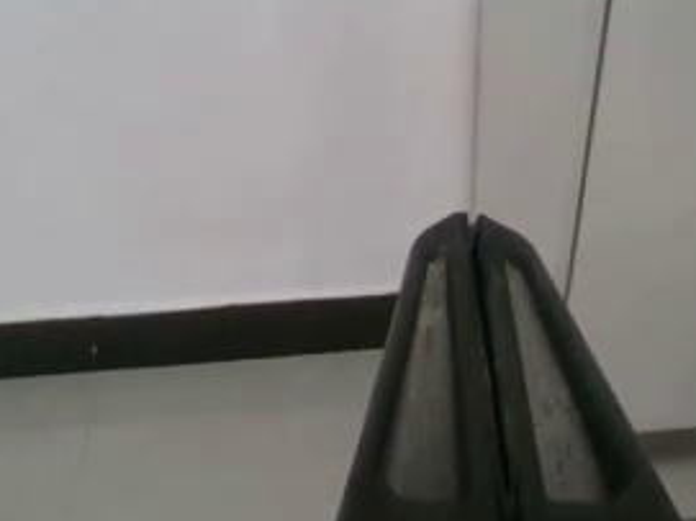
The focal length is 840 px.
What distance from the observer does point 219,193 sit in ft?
2.07

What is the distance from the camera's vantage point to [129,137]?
1.973 ft

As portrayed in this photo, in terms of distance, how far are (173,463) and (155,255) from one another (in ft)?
0.52

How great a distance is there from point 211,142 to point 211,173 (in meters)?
0.02

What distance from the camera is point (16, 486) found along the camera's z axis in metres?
0.64

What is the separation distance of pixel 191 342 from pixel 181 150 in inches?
6.49

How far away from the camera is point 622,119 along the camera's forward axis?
0.38m

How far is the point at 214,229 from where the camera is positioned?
64.7 centimetres

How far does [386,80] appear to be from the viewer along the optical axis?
59.3 cm

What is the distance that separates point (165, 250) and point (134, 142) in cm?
9.0

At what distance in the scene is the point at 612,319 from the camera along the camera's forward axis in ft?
1.50

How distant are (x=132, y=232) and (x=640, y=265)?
378 millimetres

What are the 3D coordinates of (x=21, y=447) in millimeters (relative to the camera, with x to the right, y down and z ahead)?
(-250, 145, 661)

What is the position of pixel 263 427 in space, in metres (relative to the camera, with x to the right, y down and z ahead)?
(-0.065, 0.131, 0.665)

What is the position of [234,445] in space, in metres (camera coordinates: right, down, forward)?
(-0.086, 0.143, 0.655)

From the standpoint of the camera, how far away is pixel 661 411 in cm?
50.9

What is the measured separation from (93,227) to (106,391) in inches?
5.67

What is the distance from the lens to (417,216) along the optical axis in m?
0.66
